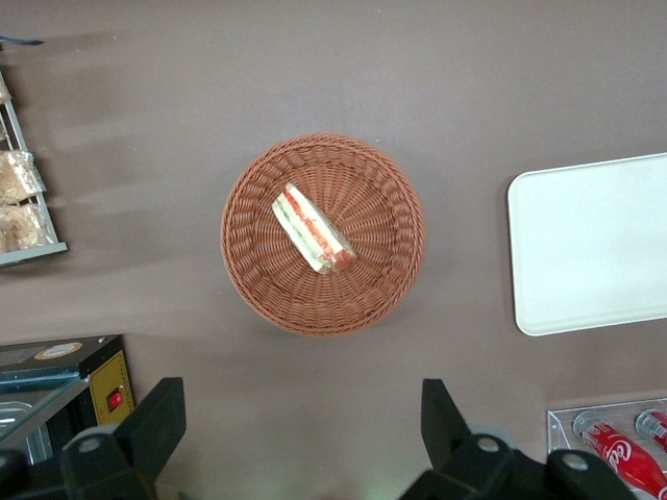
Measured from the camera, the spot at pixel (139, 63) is 0.589 meters away.
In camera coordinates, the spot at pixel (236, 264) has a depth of 0.592 meters.
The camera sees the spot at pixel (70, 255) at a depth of 0.636 meters.
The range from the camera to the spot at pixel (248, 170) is 0.564 meters.
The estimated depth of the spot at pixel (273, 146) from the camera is 0.557 meters.
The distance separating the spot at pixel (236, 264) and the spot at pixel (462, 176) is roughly 0.367 meters.
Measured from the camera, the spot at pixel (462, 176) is 0.622 meters away.
